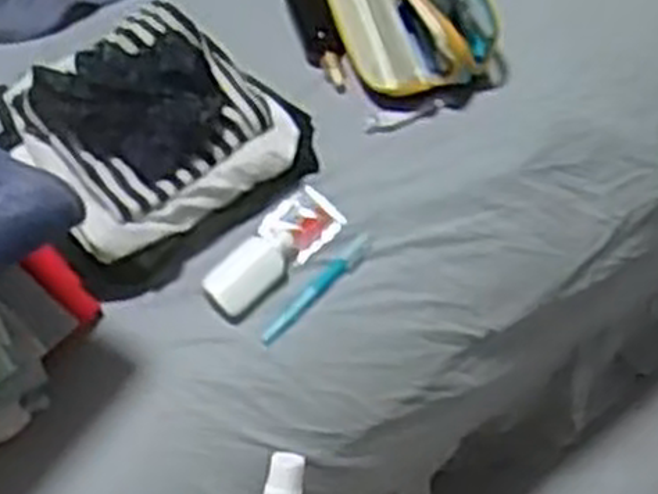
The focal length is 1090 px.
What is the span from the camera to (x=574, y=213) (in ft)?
3.687

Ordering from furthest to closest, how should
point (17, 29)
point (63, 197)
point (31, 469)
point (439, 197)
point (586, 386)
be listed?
point (586, 386) > point (17, 29) > point (439, 197) > point (31, 469) > point (63, 197)

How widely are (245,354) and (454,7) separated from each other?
0.414 m

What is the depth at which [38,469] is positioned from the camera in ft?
3.220

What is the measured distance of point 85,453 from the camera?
0.987 metres

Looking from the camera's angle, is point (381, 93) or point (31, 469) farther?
point (381, 93)

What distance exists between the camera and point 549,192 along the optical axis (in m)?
1.112

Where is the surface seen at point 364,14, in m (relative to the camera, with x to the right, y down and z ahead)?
(0.038, -0.249, 1.175)

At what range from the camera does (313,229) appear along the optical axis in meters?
1.079

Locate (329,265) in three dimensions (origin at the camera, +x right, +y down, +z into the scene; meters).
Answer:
(0.001, 0.018, 1.058)

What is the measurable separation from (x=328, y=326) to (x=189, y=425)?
0.157m

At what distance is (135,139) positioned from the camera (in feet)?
3.357

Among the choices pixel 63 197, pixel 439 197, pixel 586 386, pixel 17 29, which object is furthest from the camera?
pixel 586 386

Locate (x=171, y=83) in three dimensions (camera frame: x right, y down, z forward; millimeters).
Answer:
(-147, -152, 1027)

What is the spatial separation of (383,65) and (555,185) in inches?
8.56

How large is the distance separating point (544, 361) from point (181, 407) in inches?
19.07

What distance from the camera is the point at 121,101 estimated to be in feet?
3.362

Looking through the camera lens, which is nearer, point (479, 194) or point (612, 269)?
point (479, 194)

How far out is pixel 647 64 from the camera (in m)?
1.157

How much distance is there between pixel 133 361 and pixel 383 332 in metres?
0.235

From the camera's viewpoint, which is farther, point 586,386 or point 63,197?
point 586,386

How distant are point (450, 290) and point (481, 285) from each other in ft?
0.123

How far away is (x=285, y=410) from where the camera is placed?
1.016 metres
